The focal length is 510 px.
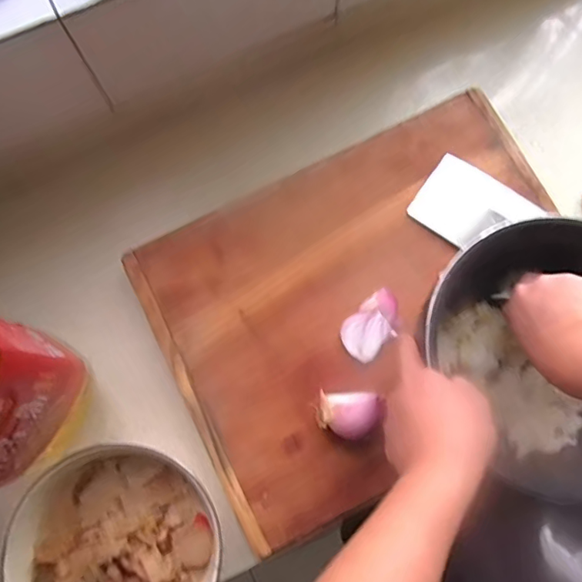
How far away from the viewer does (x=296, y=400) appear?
568mm

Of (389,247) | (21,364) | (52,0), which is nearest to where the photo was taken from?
(21,364)

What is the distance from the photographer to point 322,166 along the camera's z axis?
2.068 ft

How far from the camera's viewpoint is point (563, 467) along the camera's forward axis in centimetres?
50.3

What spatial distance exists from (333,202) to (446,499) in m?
0.385

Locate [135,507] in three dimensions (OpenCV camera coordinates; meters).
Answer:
(-0.157, 0.220, 0.520)

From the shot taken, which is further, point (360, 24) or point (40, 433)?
point (360, 24)

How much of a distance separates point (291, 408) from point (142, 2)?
0.481 meters

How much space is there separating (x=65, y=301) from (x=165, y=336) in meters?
0.148

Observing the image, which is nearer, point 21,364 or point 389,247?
point 21,364

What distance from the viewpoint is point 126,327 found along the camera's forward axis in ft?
2.045

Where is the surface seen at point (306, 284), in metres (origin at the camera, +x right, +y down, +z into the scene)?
(0.018, -0.008, 0.603)

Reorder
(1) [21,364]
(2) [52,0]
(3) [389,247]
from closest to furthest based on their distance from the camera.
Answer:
(1) [21,364], (2) [52,0], (3) [389,247]

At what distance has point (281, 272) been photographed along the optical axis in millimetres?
605

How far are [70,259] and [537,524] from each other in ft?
1.852

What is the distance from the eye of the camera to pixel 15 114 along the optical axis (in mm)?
555

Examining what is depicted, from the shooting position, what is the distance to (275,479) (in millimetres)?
547

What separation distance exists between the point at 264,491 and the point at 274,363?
135mm

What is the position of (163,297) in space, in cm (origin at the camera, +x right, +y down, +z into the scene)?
(-14.6, 0.8, 58.9)

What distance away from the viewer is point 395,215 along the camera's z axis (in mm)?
618

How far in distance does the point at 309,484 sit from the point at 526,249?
1.119 feet

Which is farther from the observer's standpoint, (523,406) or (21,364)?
(523,406)

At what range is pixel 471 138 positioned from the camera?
0.630 metres
